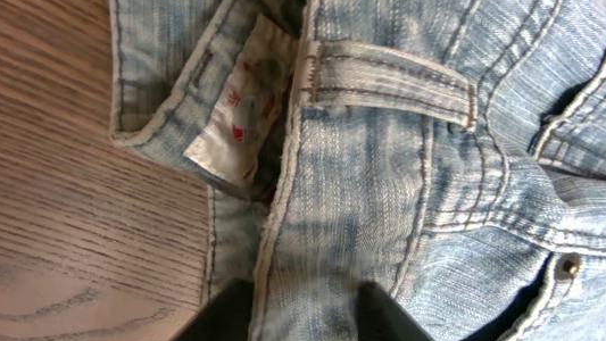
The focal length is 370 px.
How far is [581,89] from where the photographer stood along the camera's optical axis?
0.144m

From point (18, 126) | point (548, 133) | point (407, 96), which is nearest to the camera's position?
point (407, 96)

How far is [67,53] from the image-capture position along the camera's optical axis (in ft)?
0.403

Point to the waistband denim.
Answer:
[399,189]

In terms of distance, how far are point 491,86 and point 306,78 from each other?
0.255 ft

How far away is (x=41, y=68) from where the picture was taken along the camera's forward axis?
0.123 metres

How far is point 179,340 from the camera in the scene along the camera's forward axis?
63mm

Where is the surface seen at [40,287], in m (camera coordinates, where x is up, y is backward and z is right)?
(-0.046, -0.145, -0.103)

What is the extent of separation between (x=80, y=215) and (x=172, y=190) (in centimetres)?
3.5

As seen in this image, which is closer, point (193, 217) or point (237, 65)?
point (237, 65)

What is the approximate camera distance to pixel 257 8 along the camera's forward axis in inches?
4.64

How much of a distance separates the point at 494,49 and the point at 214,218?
0.122m

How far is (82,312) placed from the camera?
0.498ft

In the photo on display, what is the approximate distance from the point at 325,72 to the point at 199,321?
6.5 cm

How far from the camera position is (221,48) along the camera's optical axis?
0.116 metres

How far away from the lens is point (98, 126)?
5.19 inches

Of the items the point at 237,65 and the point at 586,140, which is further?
the point at 586,140

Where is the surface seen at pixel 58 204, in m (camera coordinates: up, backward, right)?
(-0.012, -0.137, -0.090)
